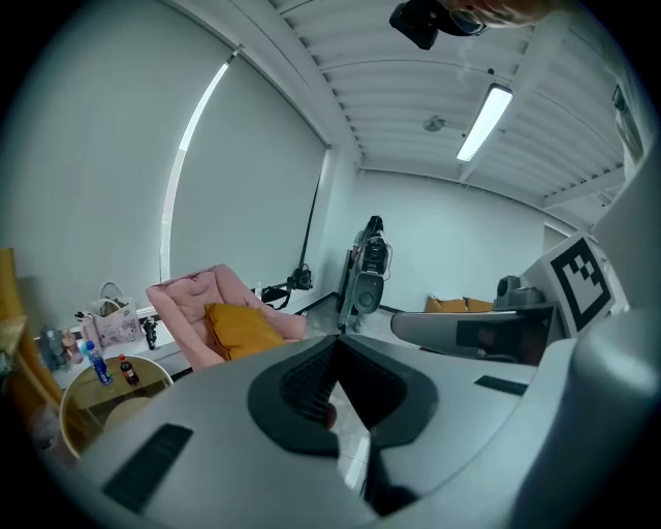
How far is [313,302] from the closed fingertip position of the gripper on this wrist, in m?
2.37

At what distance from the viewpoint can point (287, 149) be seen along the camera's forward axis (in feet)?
4.51

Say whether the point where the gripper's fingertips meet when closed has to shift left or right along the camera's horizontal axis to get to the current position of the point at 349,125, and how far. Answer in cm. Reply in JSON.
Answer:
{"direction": "right", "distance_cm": 24.6}

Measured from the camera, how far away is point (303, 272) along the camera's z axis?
214.6cm

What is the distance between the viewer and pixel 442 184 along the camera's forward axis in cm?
218.8

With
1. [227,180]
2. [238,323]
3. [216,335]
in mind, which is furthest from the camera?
[227,180]

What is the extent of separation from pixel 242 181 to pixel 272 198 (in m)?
0.37

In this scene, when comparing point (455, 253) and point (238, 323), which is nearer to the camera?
point (238, 323)

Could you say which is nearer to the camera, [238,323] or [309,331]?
[238,323]

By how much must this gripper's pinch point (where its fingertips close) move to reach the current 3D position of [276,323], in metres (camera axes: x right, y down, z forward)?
(-0.365, 0.361, 0.825)

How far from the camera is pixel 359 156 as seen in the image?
2.47 metres

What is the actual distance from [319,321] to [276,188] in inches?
67.82

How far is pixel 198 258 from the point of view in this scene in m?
0.91

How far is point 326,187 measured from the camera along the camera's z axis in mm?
2044

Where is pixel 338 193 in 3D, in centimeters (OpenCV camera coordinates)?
(10.2, -99.4, 222.0)

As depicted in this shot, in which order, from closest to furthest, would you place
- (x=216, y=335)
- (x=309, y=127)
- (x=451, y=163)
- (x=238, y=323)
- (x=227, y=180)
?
(x=216, y=335) < (x=238, y=323) < (x=227, y=180) < (x=309, y=127) < (x=451, y=163)

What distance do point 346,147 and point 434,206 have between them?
1728 millimetres

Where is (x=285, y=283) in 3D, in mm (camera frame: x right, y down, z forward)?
(-599, 308, 1974)

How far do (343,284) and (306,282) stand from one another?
0.65 meters

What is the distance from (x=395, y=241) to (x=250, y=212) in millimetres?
2260

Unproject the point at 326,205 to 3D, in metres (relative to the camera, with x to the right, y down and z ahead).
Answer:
(-0.062, -0.755, 2.061)

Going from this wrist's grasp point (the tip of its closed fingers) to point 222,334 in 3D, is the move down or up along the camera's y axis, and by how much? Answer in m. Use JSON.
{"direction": "down", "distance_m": 0.288}

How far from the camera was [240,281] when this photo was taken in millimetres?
975

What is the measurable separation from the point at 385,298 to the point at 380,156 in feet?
8.41

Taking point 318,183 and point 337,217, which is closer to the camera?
point 318,183

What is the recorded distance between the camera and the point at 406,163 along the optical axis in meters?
2.30

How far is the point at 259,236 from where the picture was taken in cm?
141.0
